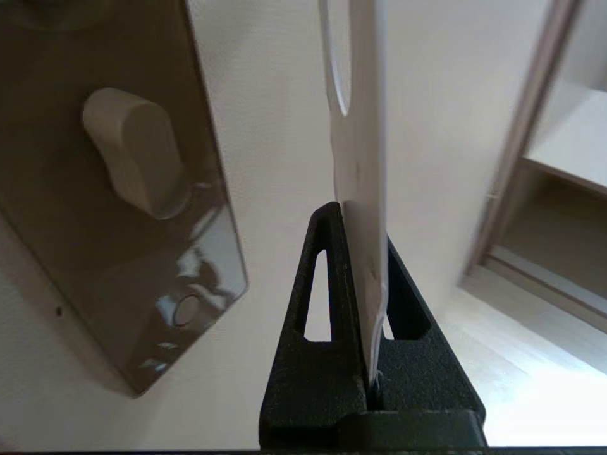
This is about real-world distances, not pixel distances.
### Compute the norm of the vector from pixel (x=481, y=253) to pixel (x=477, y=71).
63.2 cm.

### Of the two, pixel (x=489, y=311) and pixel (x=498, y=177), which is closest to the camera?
Pixel (x=498, y=177).

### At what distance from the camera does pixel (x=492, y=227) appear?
102.8 cm.

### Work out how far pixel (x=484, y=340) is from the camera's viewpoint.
105.4 cm.

